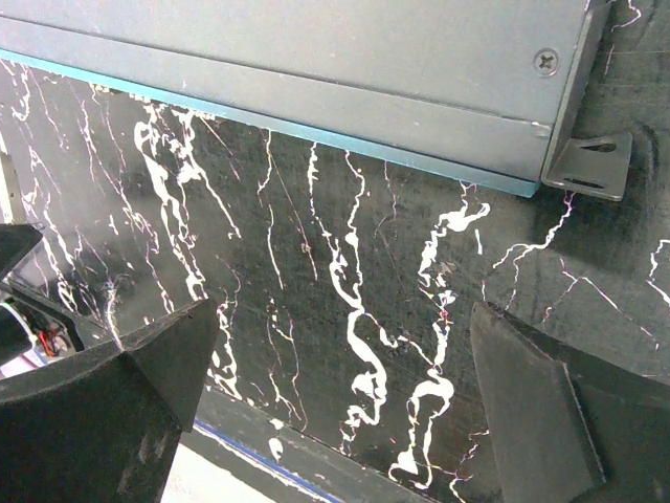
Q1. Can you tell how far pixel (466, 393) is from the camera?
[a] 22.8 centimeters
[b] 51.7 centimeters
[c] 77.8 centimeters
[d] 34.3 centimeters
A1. a

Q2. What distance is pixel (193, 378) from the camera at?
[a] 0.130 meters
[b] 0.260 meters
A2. a

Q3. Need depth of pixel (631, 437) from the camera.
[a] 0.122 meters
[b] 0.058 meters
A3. b

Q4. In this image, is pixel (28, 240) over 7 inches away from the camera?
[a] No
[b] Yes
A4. b

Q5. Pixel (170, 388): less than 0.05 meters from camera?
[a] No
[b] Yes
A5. a

